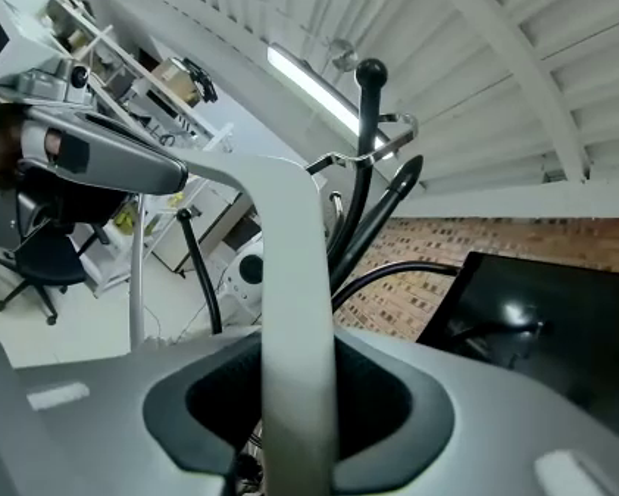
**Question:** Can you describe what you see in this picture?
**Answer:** A tilted view of a room with a pale curved arm in front, black flexible tubes, a dark screen-like panel, an office chair, cluttered shelves, a brick wall and a white ridged ceiling.

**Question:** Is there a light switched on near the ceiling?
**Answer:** Yes, a long tube light.

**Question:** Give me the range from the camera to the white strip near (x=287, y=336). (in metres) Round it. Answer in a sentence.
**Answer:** From where the picture was taken, the white strip near (x=287, y=336) is about 0.1 m away.

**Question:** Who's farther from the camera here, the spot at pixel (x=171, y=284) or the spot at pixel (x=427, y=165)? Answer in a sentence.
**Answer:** Ranking the spot at pixel (x=171, y=284) and the spot at pixel (x=427, y=165) by depth, the farther comes out as the spot at pixel (x=171, y=284).

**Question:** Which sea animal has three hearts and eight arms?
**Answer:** An octopus.

